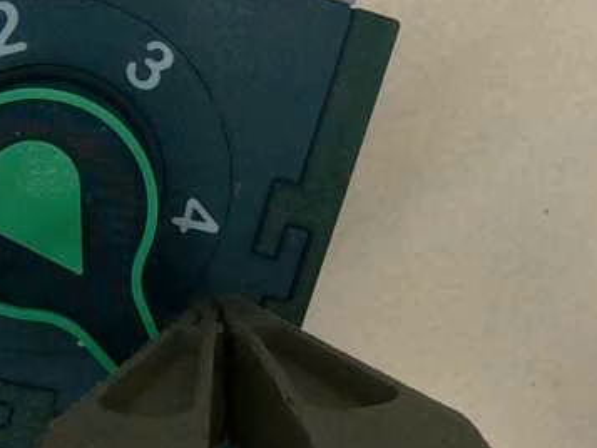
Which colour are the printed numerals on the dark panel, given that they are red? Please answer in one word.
White
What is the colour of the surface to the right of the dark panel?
Pale beige
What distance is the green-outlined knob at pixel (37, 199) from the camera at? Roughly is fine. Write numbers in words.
Twelve centimetres.
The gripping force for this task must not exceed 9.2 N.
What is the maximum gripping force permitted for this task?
9.2 N
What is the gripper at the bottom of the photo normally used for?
Grasping and holding objects
